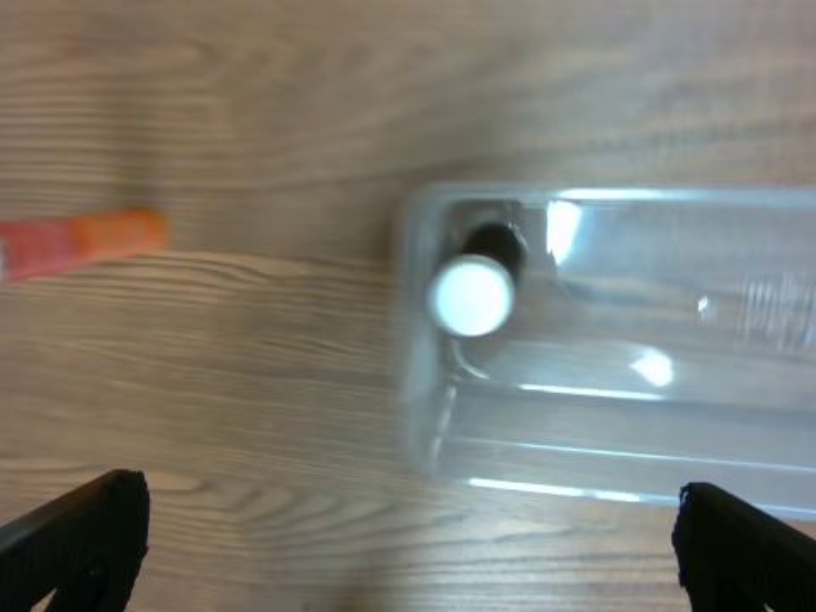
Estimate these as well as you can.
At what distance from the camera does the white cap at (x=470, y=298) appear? ~21.2 centimetres
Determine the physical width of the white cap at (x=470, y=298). ~3.3 centimetres
